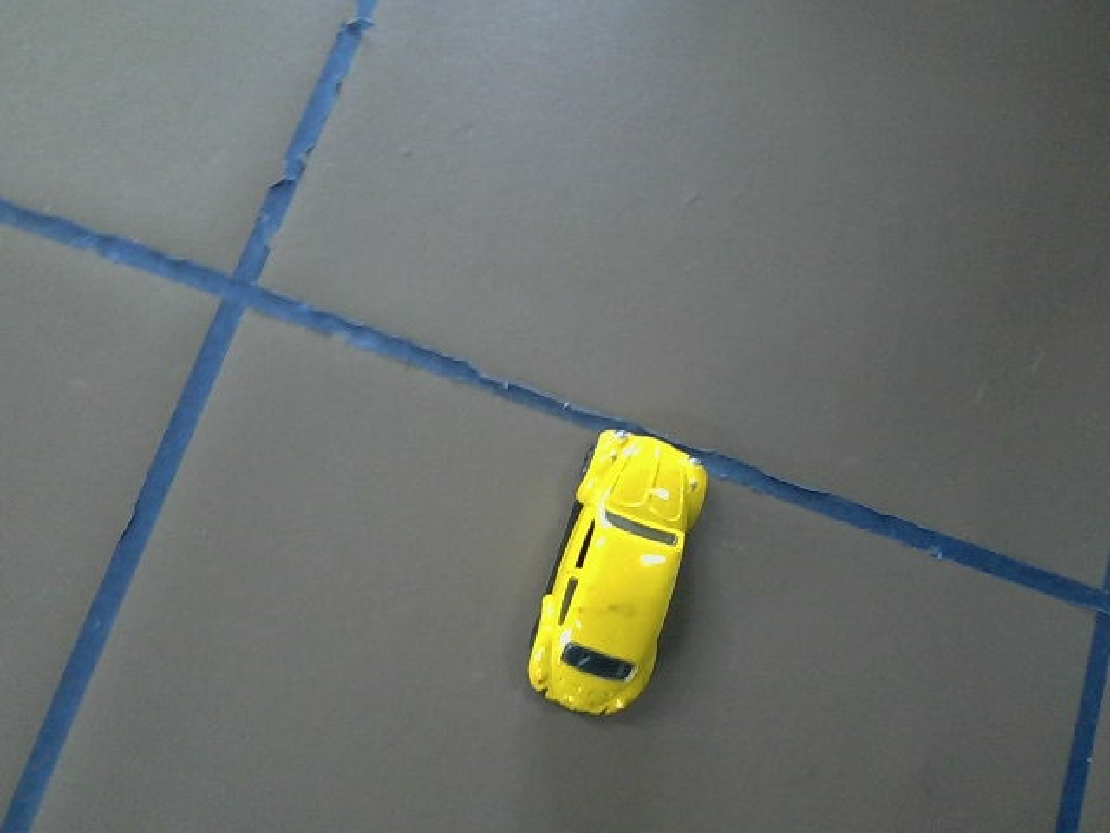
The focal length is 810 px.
<question>What is the maximum extent of the car at (642, 490)?</question>
<answer>Probably 10.7 centimeters.</answer>
<question>What's the distance from my viewpoint to the car at (642, 490)?</question>
<answer>30.8 centimeters from the camera.</answer>
